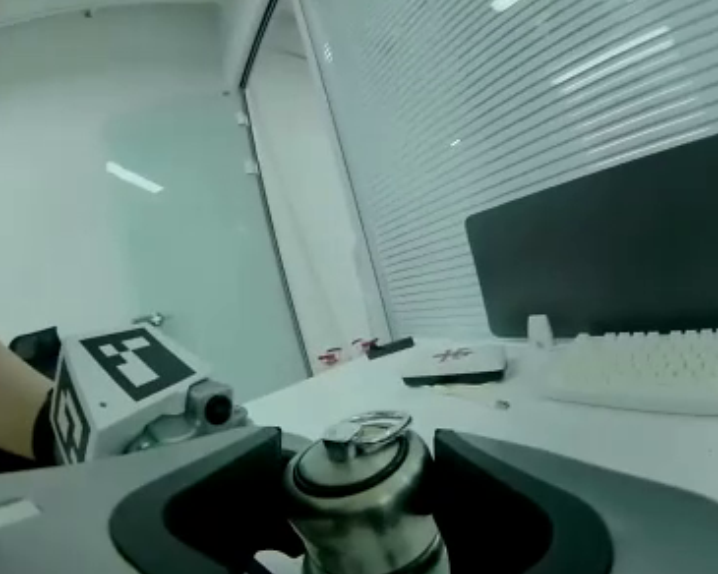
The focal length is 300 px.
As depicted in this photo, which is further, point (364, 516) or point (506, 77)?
point (506, 77)

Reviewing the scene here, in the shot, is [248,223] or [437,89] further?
[248,223]

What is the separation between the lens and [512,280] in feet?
1.58

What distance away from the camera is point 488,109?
46.2 centimetres

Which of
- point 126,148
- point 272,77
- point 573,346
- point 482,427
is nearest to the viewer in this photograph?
point 482,427

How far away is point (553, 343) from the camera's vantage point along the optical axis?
44.0 centimetres

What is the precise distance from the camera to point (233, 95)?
160.3cm

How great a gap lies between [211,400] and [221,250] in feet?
5.21

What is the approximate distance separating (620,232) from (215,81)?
84.64 inches

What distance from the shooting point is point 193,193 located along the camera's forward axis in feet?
4.91

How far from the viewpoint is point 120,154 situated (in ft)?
4.28

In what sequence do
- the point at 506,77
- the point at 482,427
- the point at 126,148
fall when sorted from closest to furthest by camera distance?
1. the point at 482,427
2. the point at 506,77
3. the point at 126,148

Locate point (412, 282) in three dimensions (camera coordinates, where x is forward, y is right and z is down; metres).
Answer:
(0.752, 0.136, -0.013)

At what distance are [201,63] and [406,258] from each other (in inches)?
75.94

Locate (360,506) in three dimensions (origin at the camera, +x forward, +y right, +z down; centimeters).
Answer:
(7.0, 0.0, 6.0)

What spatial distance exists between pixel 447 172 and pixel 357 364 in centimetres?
46.7

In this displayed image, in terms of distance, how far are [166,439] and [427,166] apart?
65.1 cm

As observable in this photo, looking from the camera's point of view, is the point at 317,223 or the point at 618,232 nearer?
the point at 618,232

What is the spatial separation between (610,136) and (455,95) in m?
0.30

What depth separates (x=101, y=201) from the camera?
1259 millimetres

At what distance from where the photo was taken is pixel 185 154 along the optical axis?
1474mm

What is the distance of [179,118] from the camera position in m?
1.46

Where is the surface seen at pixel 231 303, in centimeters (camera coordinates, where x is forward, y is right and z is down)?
(157.5, -71.0, 9.3)
